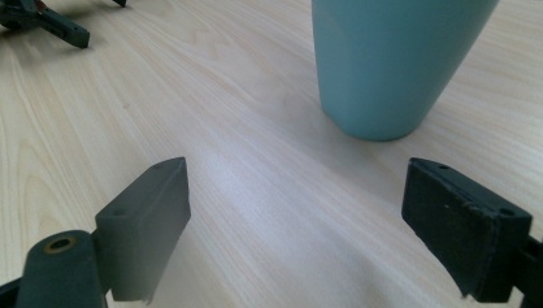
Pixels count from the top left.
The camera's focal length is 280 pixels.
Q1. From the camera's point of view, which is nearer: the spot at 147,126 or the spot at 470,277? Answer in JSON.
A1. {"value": "spot at 470,277"}

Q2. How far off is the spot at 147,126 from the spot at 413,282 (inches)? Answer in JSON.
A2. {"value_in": 7.9}

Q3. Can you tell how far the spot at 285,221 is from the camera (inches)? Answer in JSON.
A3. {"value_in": 6.3}

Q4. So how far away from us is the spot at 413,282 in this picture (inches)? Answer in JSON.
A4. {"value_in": 5.3}

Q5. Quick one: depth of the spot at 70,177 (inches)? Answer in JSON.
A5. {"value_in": 7.7}

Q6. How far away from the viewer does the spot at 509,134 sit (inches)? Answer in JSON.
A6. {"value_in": 7.0}

